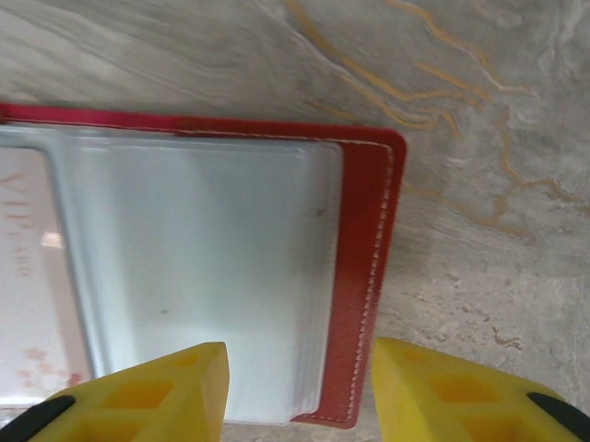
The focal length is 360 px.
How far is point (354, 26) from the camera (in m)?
0.086
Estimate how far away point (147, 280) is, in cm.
10.1
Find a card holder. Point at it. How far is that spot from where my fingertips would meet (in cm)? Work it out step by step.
Where the fingertips would meet: at (300, 357), depth ~ 9.3 cm
Card holder: at (241, 234), depth ~ 9.9 cm
Forward = object depth - fingertip depth = 9.9 - 9.3 = 0.6 cm
Right of the fingertips ~ -1.6 cm
Down from the fingertips ~ -3.2 cm
Distance = sqrt(forward**2 + right**2 + down**2) = sqrt(0.6**2 + (-1.6)**2 + (-3.2)**2) = 3.6 cm
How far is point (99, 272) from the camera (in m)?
0.099
